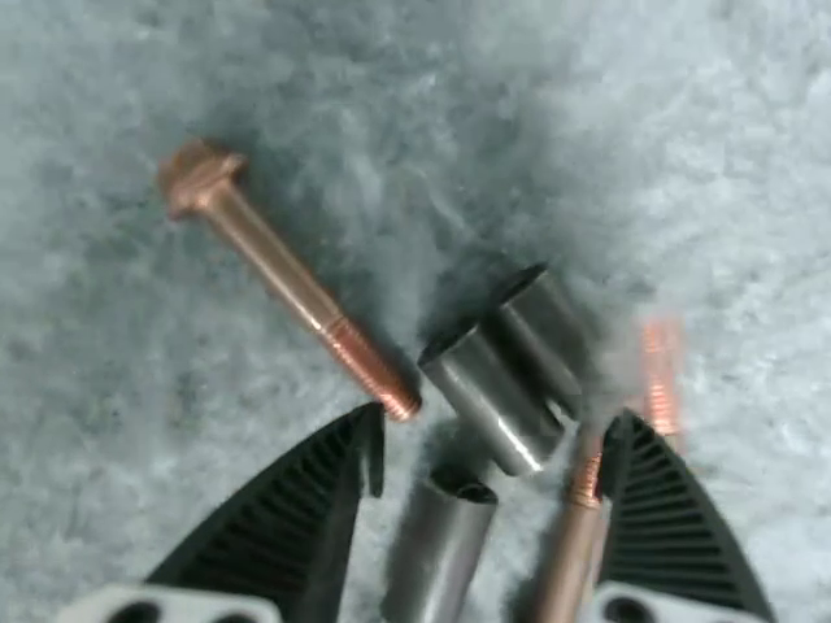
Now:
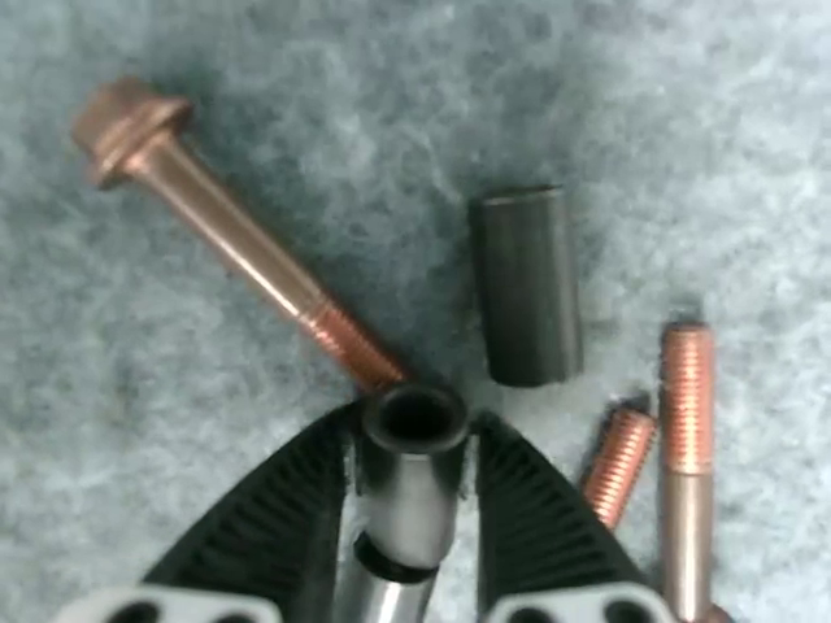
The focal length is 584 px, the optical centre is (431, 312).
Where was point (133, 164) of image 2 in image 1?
[201, 203]
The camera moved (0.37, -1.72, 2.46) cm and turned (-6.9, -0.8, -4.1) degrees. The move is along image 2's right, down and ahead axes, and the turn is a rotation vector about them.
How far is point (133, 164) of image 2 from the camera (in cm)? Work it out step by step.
Same point in image 1: (201, 203)
Lens distortion: small
Corrected for the turn = (201, 203) rotated by (6.9, 0.8, 4.1) degrees = (214, 112)
Parallax in x = 214 - 133 = 81 px
Pixels from centre = 214 - 431 = -217 px
Depth = (focal length * move right - pixels from centre * move ahead) / parallax = (584 * 0.37 - (-217) * 2.46) / 81 = (216.08 - (-533.82)) / 81 = 749.9 / 81 = 9.3 cm
